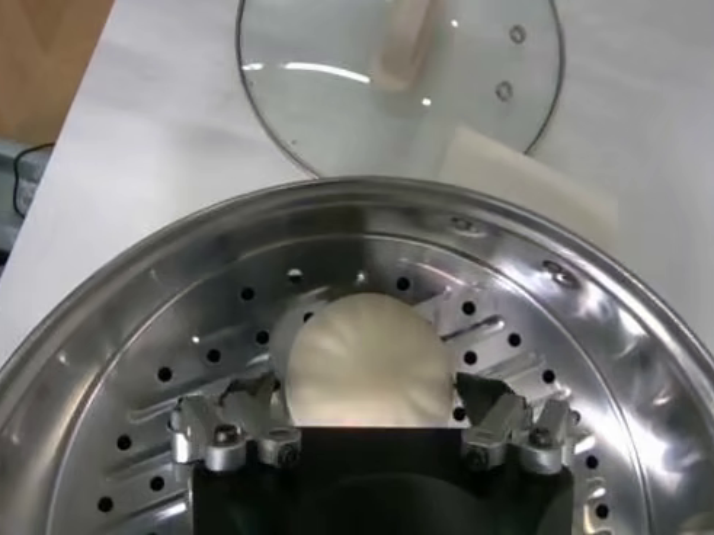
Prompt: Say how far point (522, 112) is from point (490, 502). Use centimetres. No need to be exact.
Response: 37 centimeters

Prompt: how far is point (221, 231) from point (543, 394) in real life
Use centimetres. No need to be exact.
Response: 18 centimeters

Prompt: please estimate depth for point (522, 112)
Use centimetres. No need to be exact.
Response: 43 centimeters

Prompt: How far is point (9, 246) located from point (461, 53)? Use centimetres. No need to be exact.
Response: 83 centimeters

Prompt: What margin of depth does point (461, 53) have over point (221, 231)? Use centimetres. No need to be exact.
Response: 25 centimeters

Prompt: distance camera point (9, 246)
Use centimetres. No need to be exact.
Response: 84 centimeters

